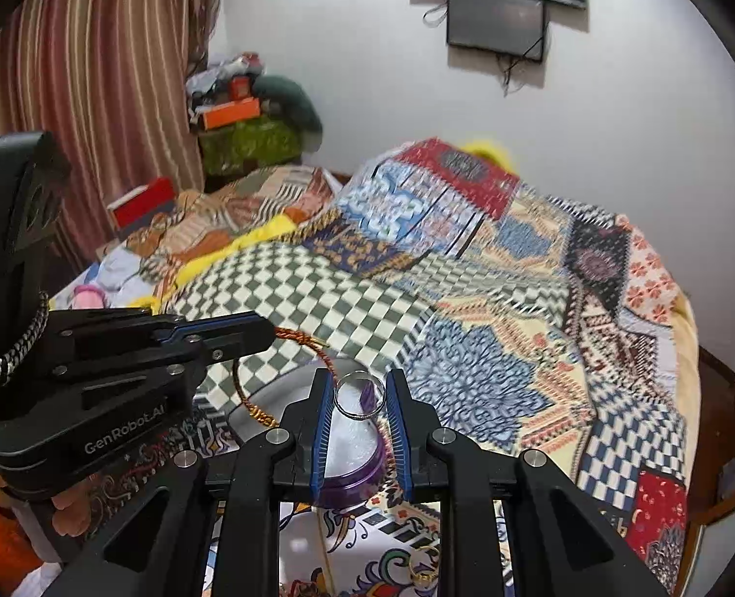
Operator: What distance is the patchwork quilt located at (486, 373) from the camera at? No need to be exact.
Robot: 230 mm
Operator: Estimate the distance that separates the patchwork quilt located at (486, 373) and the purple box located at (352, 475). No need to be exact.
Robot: 148 mm
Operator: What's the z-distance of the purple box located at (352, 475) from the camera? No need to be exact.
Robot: 130 mm
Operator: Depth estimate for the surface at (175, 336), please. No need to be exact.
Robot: 119 mm
